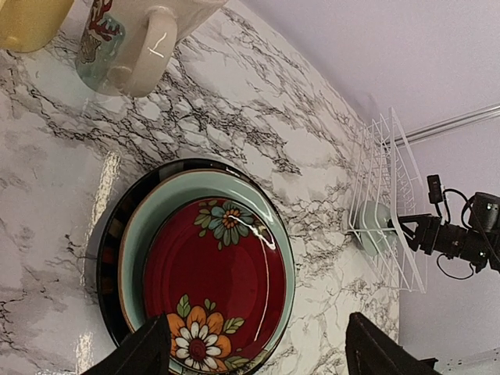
Which of left or right would make the claim 'the cream printed mug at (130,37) isn't on the gripper's ___' the truth, judging by the camera view?
a) left
b) right
b
If every pixel's y were replaced by height minus y, which side would the cream printed mug land on, right or left?
a) left
b) right
a
